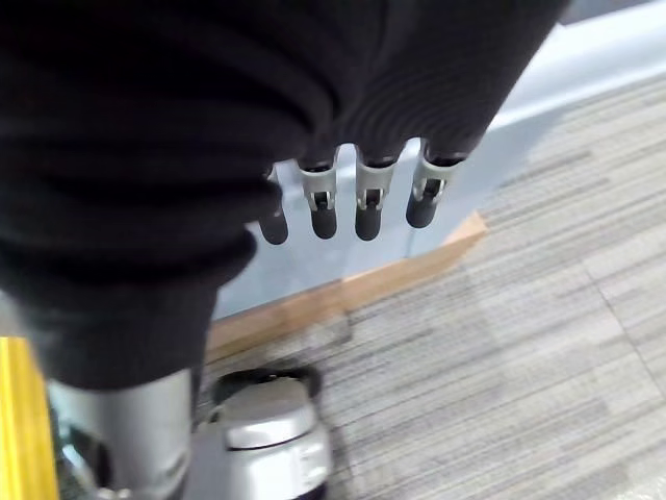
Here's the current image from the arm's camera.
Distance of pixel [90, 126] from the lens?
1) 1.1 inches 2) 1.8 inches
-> 2
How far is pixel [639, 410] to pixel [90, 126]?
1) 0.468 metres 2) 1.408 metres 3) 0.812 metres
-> 3
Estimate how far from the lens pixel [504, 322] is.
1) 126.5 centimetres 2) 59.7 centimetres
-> 2
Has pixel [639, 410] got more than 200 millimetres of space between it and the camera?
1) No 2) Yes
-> 2
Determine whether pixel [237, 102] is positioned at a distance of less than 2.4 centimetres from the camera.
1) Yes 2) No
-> 2
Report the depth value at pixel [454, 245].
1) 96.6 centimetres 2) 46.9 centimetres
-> 2
